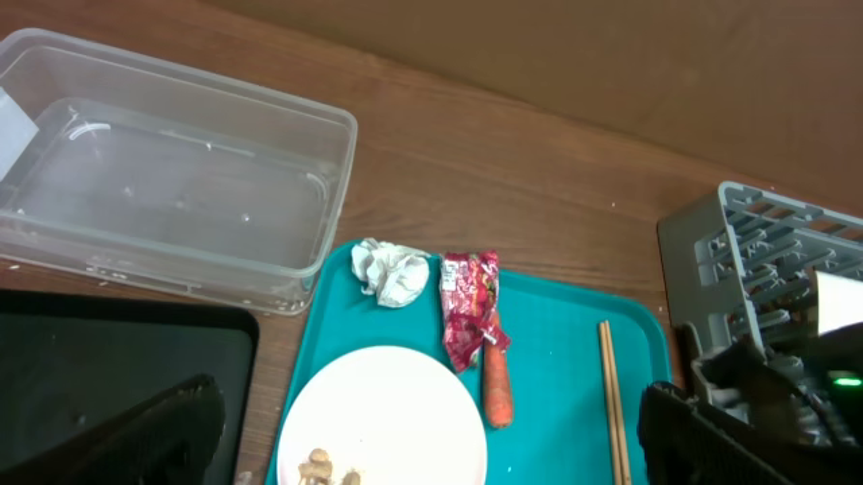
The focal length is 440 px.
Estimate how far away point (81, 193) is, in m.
0.438
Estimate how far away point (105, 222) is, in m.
0.432
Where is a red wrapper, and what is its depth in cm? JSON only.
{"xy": [468, 268], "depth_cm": 47.7}
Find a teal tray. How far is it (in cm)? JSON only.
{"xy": [553, 449], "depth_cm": 44.5}
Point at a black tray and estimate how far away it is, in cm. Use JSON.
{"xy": [97, 352], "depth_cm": 38.3}
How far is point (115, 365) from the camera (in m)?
0.382
